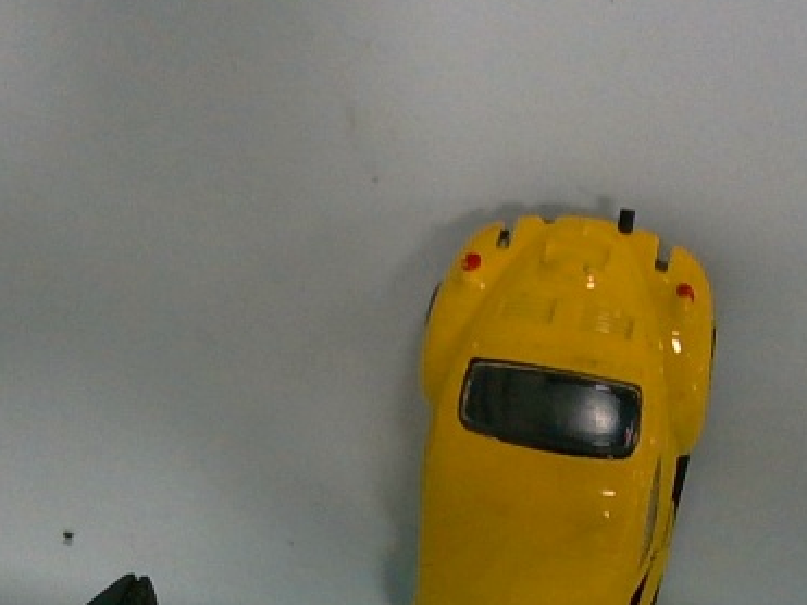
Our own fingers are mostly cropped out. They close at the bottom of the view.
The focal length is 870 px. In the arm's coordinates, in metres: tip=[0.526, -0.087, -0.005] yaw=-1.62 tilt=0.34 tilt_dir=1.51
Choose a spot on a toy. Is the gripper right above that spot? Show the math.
Toy: at (566, 475)
Spot straight below the gripper: (550, 438)
Error right in the image ≈ 0.003 m
Error up in the image ≈ -0.005 m
Image right, in the arm's axes = (cos(yaw), sin(yaw)) = (cos(-1.62), sin(-1.62)) = (-0.049, -0.999)
Image up, in the arm's axes = (-sin(yaw), cos(yaw)) = (0.999, -0.049)
Move = error right × image right + error up × image up = 0.003 × (-0.049, -0.999) + (-0.005) × (0.999, -0.049) = (-0.005, -0.003) m
New position = tip + move = (0.526, -0.087) + (-0.005, -0.003) = (0.521, -0.090) m
Distance to move = √((-0.005)² + (-0.003)²) = 0.006 m
Lined up (within 0.02 m)? 0.006 < 0.02, so yes
